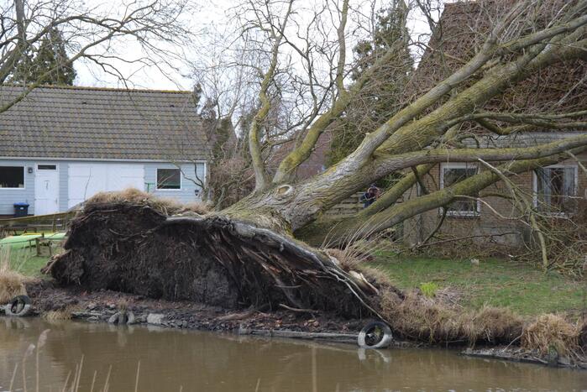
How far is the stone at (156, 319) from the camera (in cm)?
1189.5
